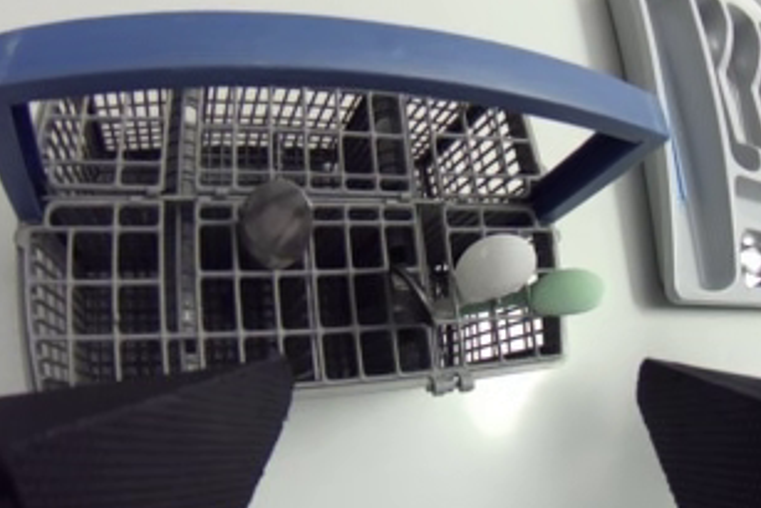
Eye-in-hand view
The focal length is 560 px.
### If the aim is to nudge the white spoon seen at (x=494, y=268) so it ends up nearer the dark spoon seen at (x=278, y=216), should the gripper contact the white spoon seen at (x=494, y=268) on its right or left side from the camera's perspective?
right

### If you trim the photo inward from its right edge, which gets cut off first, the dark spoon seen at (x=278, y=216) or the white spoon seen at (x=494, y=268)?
the white spoon

